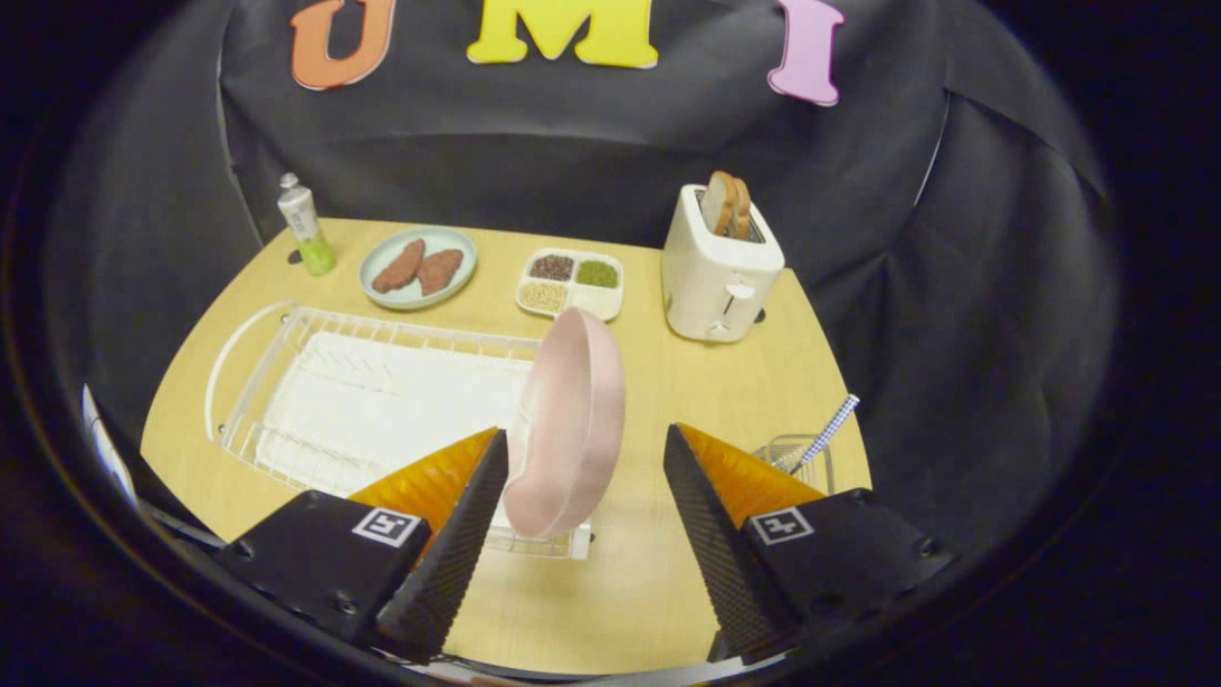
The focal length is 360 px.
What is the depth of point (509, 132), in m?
0.588
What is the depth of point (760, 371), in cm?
45.3
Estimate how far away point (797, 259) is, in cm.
75.0
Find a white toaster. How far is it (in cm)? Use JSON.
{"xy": [719, 269], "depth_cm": 40.5}
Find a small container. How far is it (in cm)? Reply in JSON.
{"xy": [551, 288], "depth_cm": 53.4}
